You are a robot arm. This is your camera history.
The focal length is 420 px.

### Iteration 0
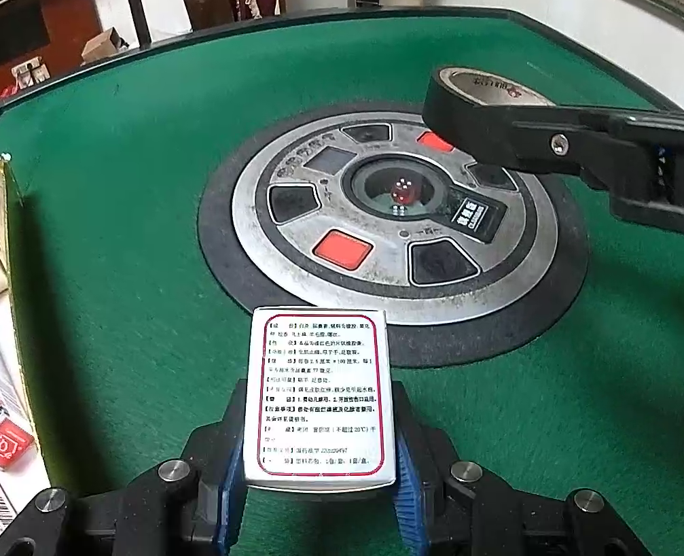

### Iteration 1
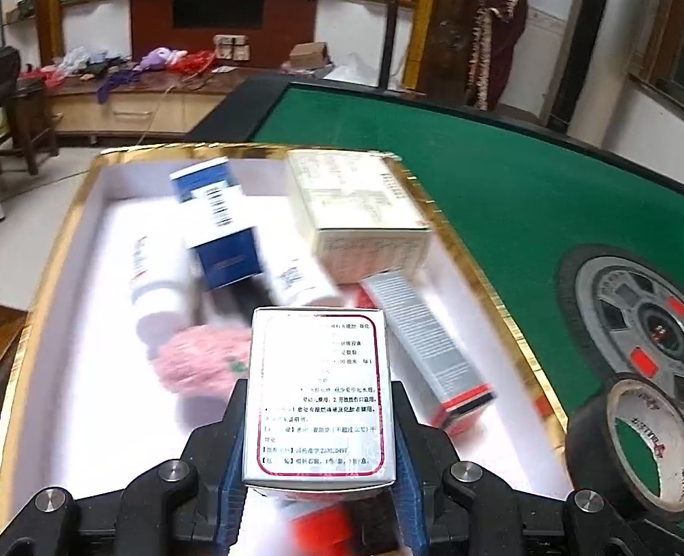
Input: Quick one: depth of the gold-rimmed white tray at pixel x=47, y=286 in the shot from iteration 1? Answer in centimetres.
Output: 16.5 centimeters from the camera.
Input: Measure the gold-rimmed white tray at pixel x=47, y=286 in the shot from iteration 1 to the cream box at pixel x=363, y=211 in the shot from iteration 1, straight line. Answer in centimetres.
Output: Around 17.8 centimeters, point to point.
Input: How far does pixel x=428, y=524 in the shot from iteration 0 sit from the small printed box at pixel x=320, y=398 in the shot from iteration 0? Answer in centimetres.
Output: approx 3.7 centimeters
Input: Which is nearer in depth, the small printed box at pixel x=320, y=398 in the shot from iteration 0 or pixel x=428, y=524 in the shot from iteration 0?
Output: Pixel x=428, y=524 in the shot from iteration 0.
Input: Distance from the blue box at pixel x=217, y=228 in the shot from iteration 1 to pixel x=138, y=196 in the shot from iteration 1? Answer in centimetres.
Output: Approximately 12.9 centimeters.
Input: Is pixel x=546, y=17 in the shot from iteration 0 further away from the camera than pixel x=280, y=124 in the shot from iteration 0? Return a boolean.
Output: True
